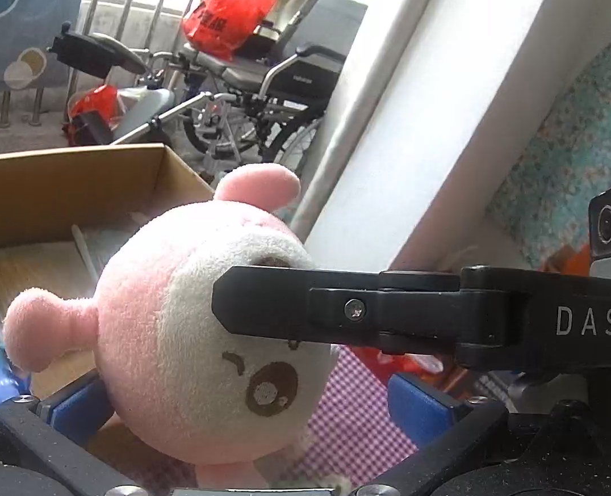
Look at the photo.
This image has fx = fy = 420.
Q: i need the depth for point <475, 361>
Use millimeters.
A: approx. 69 millimeters
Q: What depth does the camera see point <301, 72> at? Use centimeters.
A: approx. 122 centimeters
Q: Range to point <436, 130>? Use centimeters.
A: approx. 97 centimeters
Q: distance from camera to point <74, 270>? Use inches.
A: approx. 14 inches
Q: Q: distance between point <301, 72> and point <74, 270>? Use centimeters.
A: approx. 104 centimeters
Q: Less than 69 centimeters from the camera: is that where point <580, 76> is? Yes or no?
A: no
